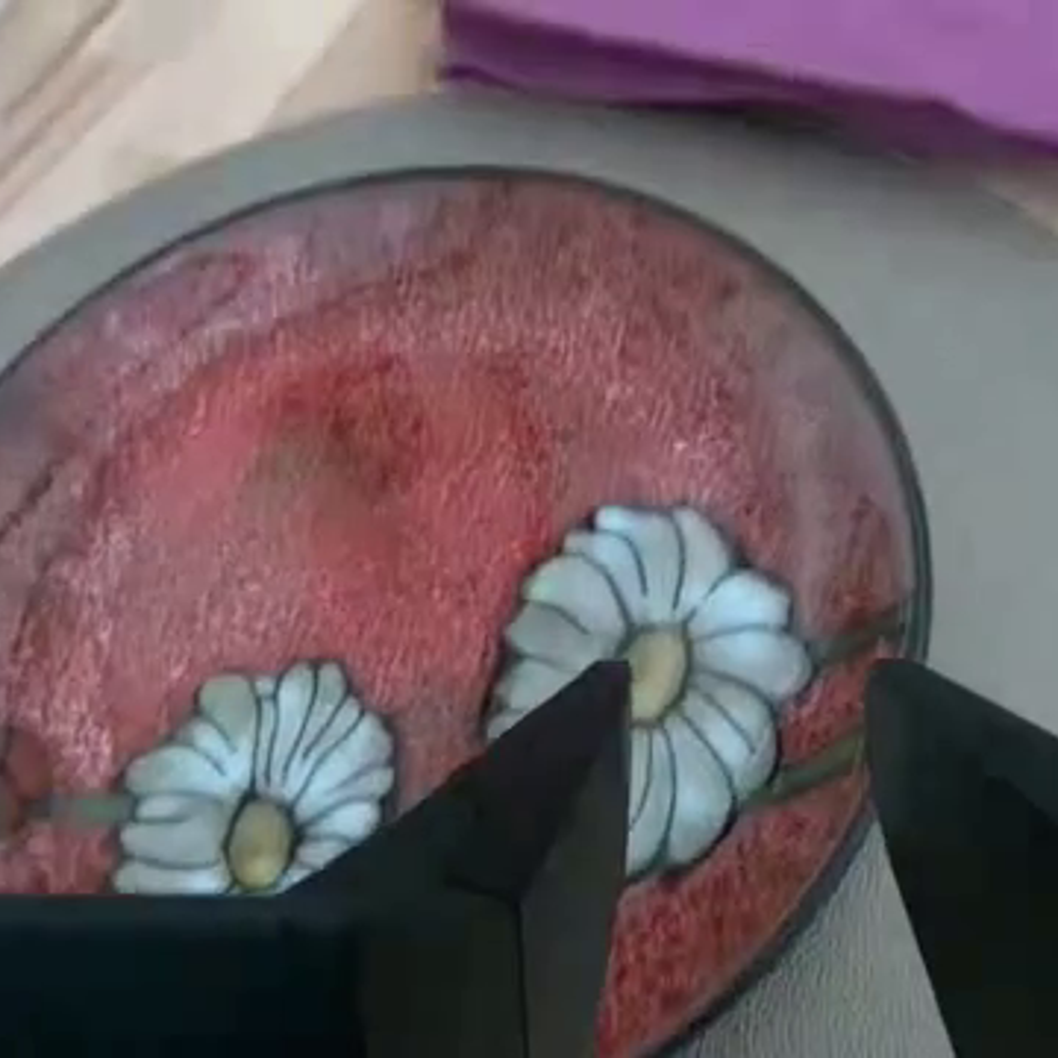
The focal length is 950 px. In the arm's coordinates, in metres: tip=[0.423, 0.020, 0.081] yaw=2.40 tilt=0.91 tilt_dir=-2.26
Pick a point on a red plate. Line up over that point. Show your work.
Red plate: at (263, 480)
Where the gripper would land: (745, 834)
Error right in the picture ≈ -0.105 m
Error up in the picture ≈ 0.081 m
Picture right, in the arm's axes = (cos(yaw), sin(yaw)) = (cos(2.40), sin(2.40)) = (-0.737, 0.675)
Picture up, in the arm's axes = (-sin(yaw), cos(yaw)) = (-0.675, -0.737)
Move = error right × picture right + error up × picture up = -0.105 × (-0.737, 0.675) + 0.081 × (-0.675, -0.737) = (0.023, -0.131) m
Target = tip + move = (0.423, 0.020) + (0.023, -0.131) = (0.446, -0.111) m
Distance to move = √(0.023² + (-0.131)²) = 0.133 m
Lined up already (within 0.02 m)? 0.133 ≥ 0.02, so no
